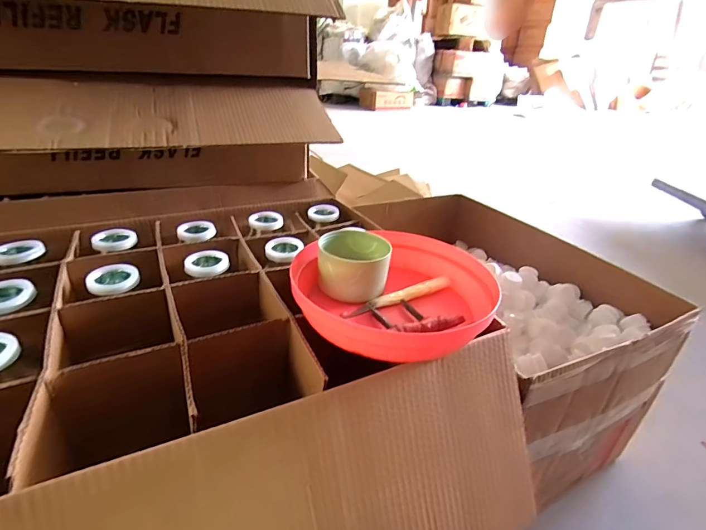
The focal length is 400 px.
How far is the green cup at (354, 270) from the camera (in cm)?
50.3
